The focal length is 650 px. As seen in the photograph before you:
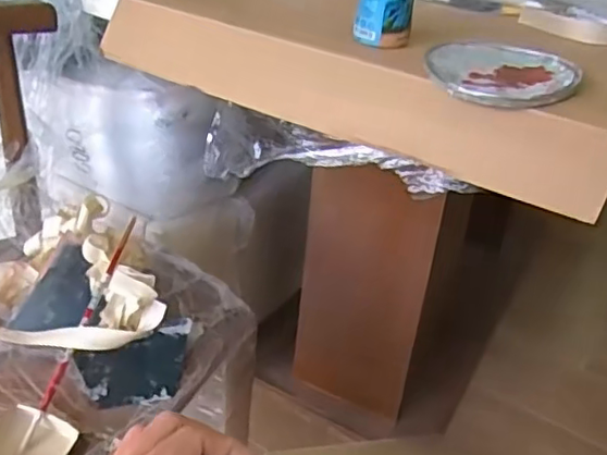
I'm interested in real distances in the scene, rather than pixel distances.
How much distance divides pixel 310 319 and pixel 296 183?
256 mm

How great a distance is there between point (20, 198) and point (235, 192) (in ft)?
1.19

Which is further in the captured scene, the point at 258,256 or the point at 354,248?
the point at 258,256

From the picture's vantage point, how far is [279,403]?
1.21m

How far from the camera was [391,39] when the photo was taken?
2.328 ft

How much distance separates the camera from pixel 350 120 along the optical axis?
0.70 metres

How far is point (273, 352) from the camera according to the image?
1.33 meters

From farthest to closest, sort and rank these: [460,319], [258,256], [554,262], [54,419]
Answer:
[554,262] → [460,319] → [258,256] → [54,419]

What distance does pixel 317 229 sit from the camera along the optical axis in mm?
1129

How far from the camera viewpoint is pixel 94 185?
1083mm

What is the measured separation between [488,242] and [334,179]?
0.61 meters

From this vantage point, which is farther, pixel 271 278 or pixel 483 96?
pixel 271 278

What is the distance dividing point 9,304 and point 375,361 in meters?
0.65

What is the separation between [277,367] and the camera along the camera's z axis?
4.373 ft

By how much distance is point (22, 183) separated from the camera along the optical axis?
0.89 metres

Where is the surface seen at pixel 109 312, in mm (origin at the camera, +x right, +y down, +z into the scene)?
(-218, 96, 736)

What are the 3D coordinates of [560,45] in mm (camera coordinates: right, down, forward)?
(312, -221, 787)

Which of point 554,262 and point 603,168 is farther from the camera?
point 554,262

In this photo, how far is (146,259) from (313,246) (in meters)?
0.39

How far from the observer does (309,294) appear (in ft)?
3.95

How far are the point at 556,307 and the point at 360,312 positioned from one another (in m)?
1.15

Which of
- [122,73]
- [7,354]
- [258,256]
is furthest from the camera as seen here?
[258,256]

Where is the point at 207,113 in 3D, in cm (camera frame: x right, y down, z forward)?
(-14.3, -16.9, 97.4)
